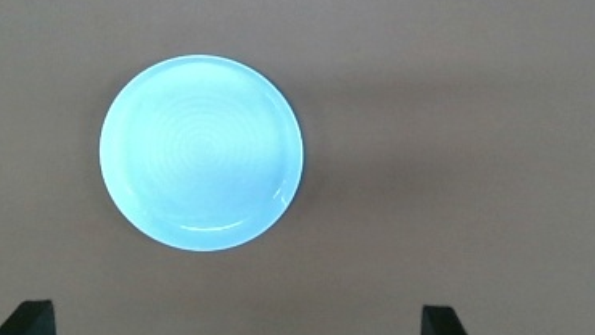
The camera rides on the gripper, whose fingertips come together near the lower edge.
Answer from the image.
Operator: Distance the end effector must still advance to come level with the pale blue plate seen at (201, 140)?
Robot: ~0.416m
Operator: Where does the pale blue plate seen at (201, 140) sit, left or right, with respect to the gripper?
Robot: left
